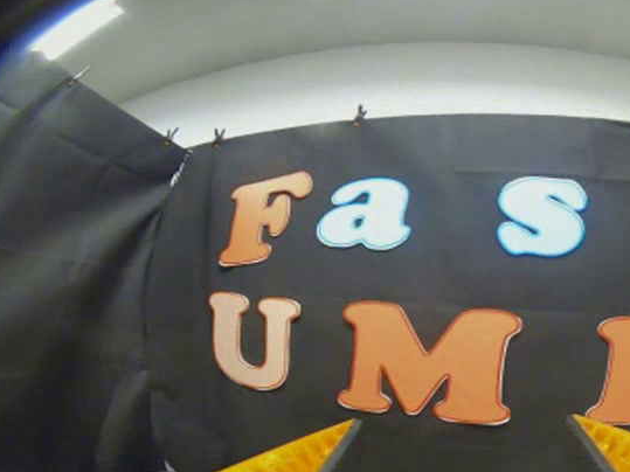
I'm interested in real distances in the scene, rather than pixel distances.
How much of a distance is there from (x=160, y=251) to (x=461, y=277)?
0.987 metres

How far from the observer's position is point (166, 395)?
1.090 meters

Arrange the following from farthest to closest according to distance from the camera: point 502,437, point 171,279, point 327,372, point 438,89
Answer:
point 438,89 → point 171,279 → point 327,372 → point 502,437

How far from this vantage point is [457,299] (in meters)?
0.784

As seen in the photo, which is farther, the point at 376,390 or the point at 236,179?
the point at 236,179

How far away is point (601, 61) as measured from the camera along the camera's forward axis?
1566mm

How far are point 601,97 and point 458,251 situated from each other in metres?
1.569

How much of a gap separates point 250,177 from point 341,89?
119.0 cm

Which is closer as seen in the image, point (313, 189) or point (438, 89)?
point (313, 189)

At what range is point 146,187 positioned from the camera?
4.273ft

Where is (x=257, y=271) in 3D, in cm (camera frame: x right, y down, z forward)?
(-16.3, 10.6, 106.7)

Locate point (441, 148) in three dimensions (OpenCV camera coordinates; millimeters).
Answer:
(313, -270, 952)

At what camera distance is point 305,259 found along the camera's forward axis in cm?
100.5

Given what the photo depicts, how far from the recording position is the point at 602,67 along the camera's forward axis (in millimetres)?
1548

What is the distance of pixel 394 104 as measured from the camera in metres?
1.908

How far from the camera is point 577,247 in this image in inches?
27.64

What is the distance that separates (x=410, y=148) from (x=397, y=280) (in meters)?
0.416

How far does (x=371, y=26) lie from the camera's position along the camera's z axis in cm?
204.9

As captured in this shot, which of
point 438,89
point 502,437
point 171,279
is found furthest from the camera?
point 438,89

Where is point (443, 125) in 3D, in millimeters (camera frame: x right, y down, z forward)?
(327, -360, 984)

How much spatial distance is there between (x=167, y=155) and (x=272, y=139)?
43.7 cm

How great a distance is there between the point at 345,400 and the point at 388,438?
0.143m
